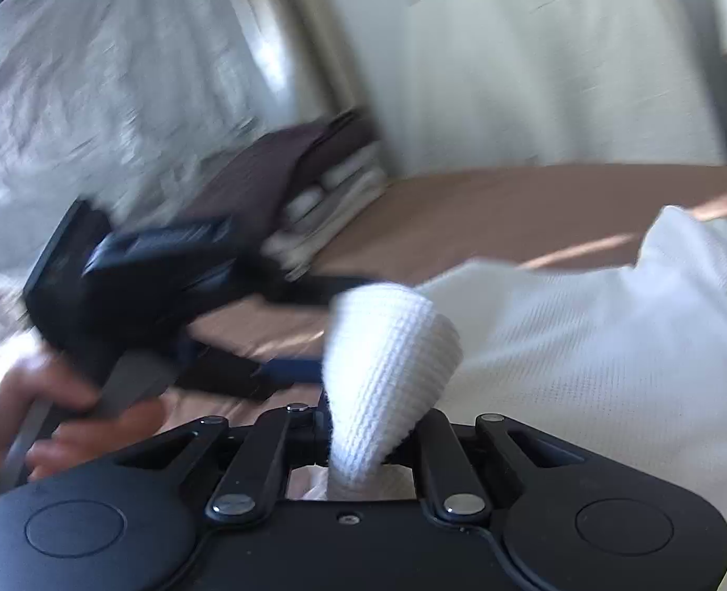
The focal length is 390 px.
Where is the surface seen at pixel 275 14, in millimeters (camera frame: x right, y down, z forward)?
(-292, -981, 1085)

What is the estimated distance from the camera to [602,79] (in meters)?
0.633

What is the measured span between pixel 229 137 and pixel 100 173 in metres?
0.448

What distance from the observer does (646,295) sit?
31.2 cm

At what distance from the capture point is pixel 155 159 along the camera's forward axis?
3.213 feet

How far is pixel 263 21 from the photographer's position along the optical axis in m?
1.082

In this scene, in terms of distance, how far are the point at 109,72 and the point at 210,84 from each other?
0.350 metres

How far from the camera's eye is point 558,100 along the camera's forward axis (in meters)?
0.711

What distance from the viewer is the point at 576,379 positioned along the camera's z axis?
0.275 meters

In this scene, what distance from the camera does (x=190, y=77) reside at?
102.8 centimetres

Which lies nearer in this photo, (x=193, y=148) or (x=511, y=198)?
(x=511, y=198)

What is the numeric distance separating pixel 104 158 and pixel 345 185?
72.8cm

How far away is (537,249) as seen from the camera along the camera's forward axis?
1.667ft

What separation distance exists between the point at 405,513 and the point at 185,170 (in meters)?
1.203

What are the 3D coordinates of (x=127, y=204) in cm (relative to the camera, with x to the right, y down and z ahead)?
(-64.7, -25.5, 92.0)

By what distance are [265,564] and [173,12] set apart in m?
1.429

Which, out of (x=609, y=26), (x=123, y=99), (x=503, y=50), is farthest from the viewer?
(x=123, y=99)

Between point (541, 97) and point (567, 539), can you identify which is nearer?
point (567, 539)

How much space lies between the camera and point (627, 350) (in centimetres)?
27.3

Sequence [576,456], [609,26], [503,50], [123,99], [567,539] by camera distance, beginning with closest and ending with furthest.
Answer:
[567,539], [576,456], [609,26], [503,50], [123,99]

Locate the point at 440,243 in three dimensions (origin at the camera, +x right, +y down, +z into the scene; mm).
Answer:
(123, -83, 618)

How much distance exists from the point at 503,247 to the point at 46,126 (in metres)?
1.183

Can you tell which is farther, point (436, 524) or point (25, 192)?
point (25, 192)
